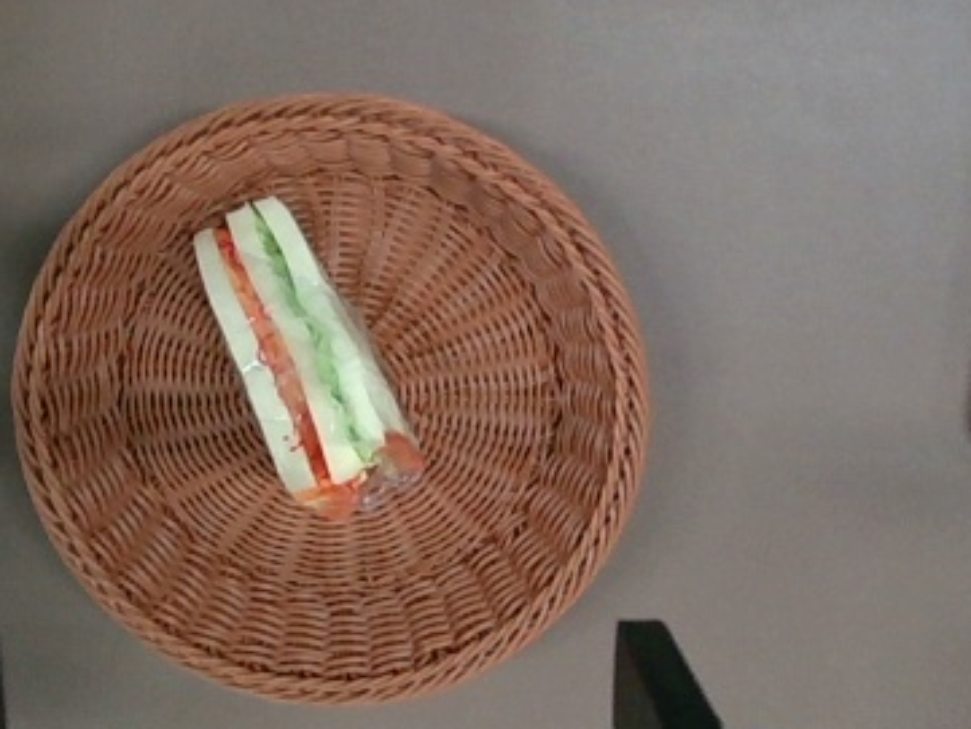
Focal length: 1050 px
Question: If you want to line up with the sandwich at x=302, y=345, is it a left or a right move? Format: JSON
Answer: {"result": "left"}

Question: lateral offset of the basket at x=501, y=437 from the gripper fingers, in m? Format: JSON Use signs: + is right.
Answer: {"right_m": 0.038}

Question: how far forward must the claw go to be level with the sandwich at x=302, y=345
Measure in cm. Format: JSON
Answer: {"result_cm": 27.4}

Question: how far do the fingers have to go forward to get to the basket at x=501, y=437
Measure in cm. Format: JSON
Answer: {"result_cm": 35.7}

